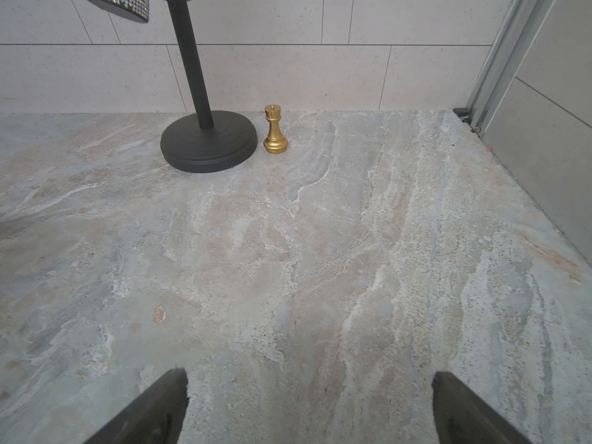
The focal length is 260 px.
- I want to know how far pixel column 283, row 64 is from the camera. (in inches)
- 14.9 inches
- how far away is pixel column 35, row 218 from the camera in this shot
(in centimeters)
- 26.0 centimeters
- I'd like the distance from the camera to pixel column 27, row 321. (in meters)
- 0.189 meters
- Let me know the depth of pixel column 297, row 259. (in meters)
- 0.213 meters
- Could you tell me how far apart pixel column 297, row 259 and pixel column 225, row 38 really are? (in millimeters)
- 315 millimeters
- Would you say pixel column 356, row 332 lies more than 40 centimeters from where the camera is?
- no
